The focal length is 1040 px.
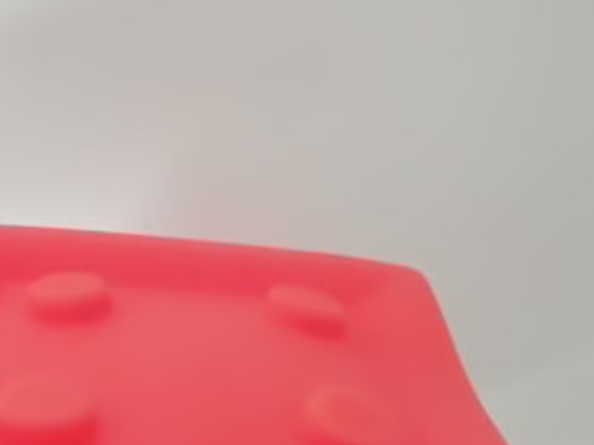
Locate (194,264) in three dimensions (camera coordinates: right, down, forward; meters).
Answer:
(-0.010, 0.004, 0.101)

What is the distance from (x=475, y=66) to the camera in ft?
0.504

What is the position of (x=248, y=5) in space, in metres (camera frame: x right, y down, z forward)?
(-0.007, -0.031, 0.147)

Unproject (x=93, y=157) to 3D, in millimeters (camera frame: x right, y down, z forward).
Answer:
(-30, -10, 151)

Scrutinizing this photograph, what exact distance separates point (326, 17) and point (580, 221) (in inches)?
1.95

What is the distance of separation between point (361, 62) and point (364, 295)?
56 mm

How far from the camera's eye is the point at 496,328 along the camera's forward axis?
166 millimetres

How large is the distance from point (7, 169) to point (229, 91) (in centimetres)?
3.5

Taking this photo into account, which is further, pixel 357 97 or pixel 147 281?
pixel 357 97

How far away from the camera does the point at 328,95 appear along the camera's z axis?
15.3 centimetres

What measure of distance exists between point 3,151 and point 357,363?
7.9cm

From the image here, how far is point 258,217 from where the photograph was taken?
6.17 inches

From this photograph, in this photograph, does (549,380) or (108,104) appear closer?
(108,104)

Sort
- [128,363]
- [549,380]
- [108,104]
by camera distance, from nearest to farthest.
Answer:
[128,363] → [108,104] → [549,380]

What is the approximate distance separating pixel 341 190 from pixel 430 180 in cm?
1.3

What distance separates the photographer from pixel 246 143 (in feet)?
0.502

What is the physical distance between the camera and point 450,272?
0.533 feet

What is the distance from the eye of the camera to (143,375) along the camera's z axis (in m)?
0.082

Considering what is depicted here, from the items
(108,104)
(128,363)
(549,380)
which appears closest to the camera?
(128,363)

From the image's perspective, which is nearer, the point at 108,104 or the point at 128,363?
the point at 128,363

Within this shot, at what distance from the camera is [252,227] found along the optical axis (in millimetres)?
157

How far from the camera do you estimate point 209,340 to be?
0.090m

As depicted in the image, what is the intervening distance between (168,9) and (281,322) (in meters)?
0.067
